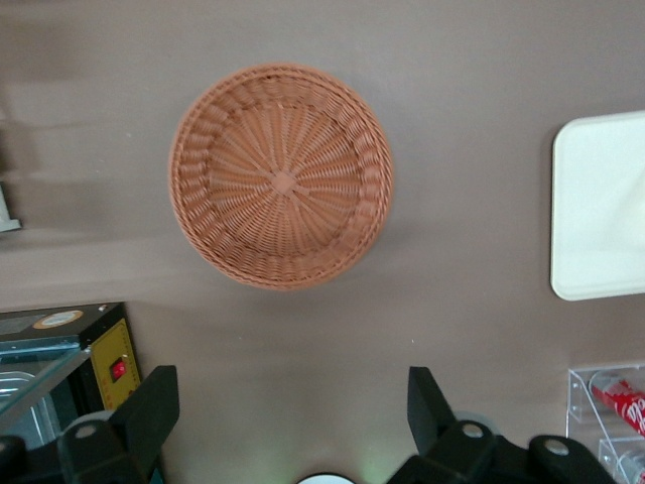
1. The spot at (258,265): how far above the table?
3.4 cm.
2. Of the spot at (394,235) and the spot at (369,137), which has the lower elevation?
The spot at (394,235).
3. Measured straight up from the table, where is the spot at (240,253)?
2.7 cm.
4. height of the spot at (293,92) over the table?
2.7 cm.
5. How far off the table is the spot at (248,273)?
5.2 cm.
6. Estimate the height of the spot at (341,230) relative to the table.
1.6 cm.
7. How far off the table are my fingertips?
42.7 cm.
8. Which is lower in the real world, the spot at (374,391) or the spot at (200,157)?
The spot at (374,391).
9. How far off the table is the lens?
57.3 cm.
